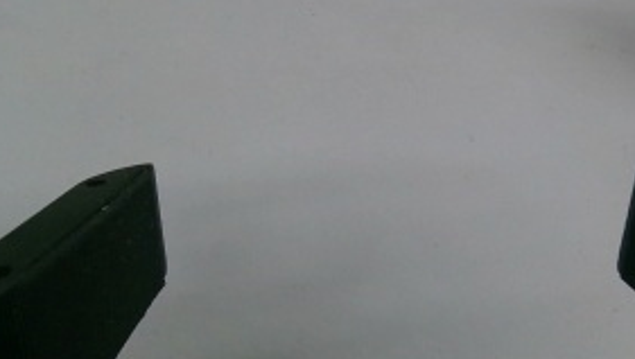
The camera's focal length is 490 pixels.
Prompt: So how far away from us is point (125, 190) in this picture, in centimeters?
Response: Approximately 8.4 centimeters

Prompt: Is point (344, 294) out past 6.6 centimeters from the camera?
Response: Yes

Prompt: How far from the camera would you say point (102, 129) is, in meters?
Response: Approximately 0.158 meters

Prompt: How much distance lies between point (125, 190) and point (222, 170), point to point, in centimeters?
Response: Approximately 7.4 centimeters

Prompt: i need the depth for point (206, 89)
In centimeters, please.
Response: Approximately 17.5 centimeters

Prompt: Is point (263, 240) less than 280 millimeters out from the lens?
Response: Yes

